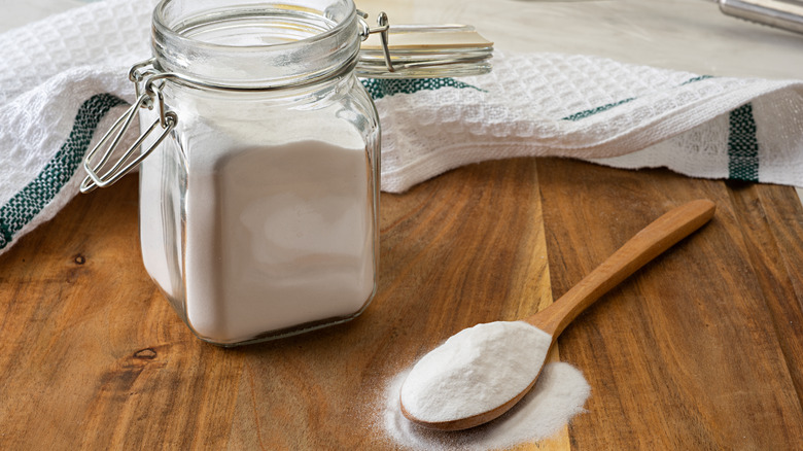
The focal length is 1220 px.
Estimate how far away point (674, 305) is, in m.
0.583
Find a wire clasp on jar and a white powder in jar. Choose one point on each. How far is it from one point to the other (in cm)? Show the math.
Wire clasp on jar: at (123, 126), depth ~ 49.7 cm
White powder in jar: at (260, 224), depth ~ 50.5 cm
Offset across the image ~ 6.9 cm
Depth offset = 50.5 - 49.7 = 0.8 cm
Straight-line distance = sqrt(offset across the image**2 + depth offset**2) = sqrt(6.9**2 + 0.8**2) = 6.9 cm
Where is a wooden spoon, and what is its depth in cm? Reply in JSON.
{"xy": [594, 289], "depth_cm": 57.6}
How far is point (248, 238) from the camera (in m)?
0.506
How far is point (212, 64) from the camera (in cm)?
48.2
